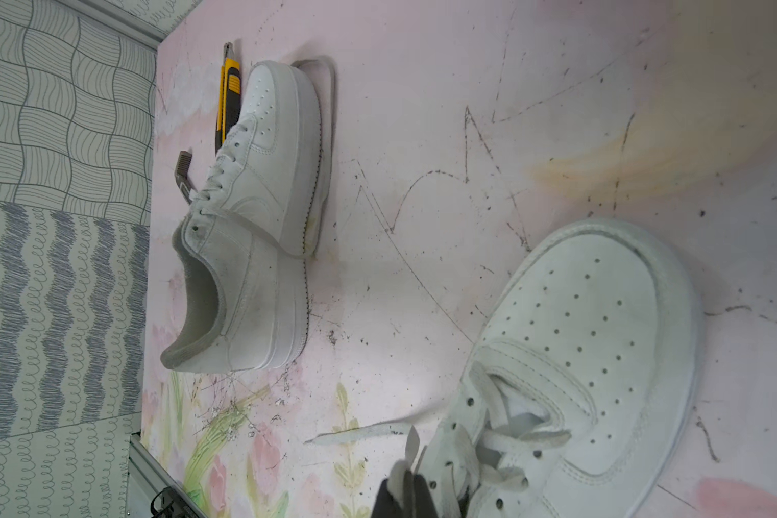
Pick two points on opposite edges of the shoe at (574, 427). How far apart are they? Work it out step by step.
Real size ≈ 9.4 cm
Edge pixels: (465, 369), (659, 473)
Size in the image = √((659 − 465)² + (473 − 369)²) = 220 px
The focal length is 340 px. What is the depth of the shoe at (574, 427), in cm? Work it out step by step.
Distance from the camera = focal length × real size / size in the image = 340 × 9.4 / 220 = 14.5 cm
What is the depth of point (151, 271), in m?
0.64
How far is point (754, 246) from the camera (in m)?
0.15
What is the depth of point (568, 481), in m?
0.15
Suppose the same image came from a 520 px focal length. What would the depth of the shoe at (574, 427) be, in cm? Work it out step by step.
Distance from the camera = focal length × real size / size in the image = 520 × 9.4 / 220 = 22.2 cm
